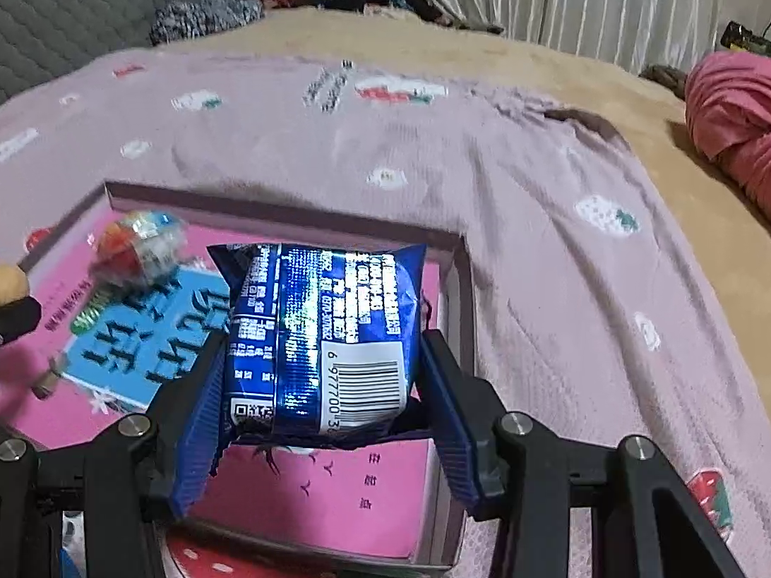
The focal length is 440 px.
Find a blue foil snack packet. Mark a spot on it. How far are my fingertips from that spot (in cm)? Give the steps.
Where the fingertips would meet: at (330, 348), depth ≈ 12.9 cm
Blue foil snack packet: at (325, 326), depth ≈ 11.2 cm
Ahead = object depth - fingertip depth = 11.2 - 12.9 = -1.7 cm
Right of the fingertips ≈ -0.2 cm
Down from the fingertips ≈ -1.1 cm
Distance = √(ahead² + right² + down²) = √((-1.7)² + (-0.2)² + (-1.1)²) = 2.0 cm
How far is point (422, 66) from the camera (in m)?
0.824
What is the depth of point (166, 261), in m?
0.278
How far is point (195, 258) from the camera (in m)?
0.317
